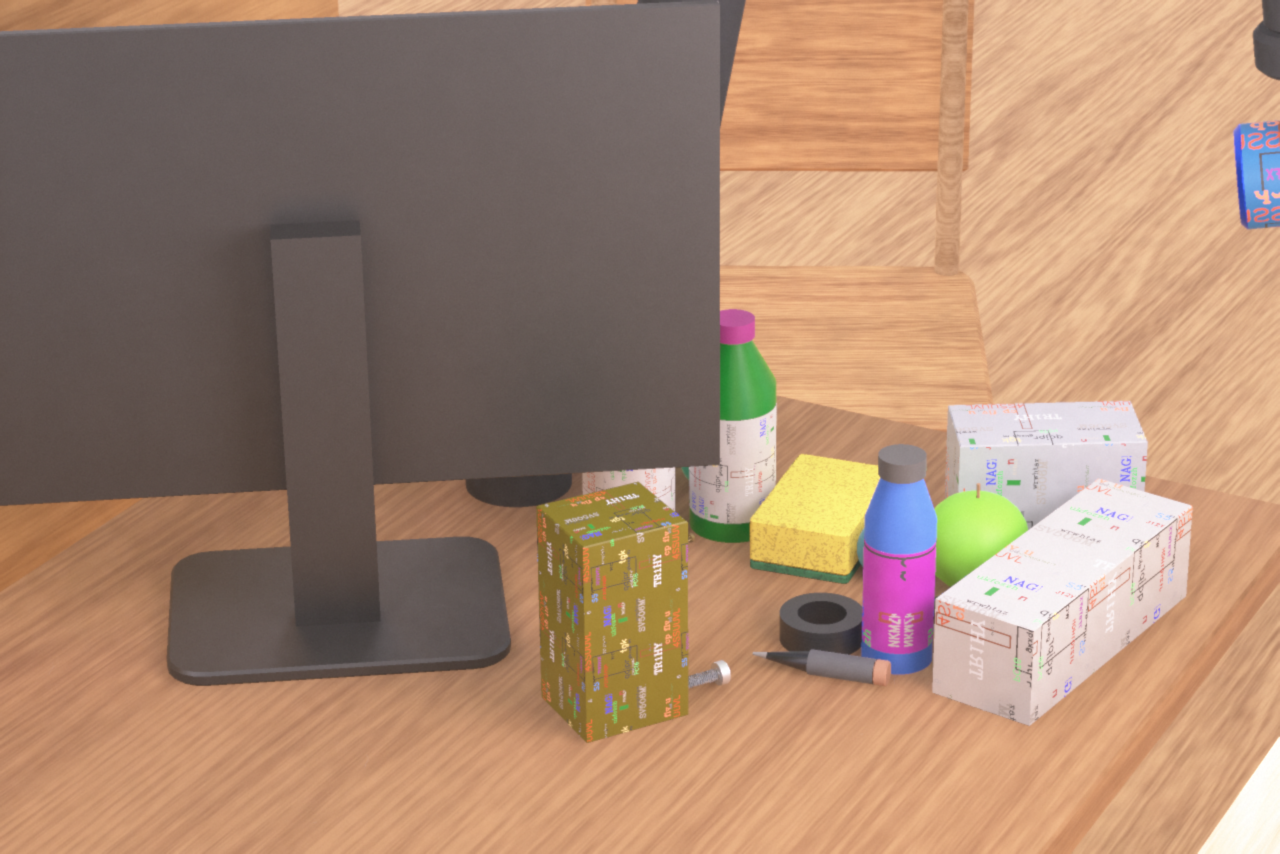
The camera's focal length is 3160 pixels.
How far back from the lens is the box at pixel (613,610) in metres?
1.90 m
At what distance from the camera does the bolt at pixel (712,675) appear in metres?
1.99 m
Quick one: depth of the monitor at pixel (355,295) in metres?
1.95 m
The monitor at pixel (355,295) to the box at pixel (613,610), how far in metres?
0.26 m
please estimate depth for the spot at pixel (1017,790)
Report lengths in metres.
1.88 m
What's the distance to the spot at pixel (371,484) from the camera position in metres?
2.01 m
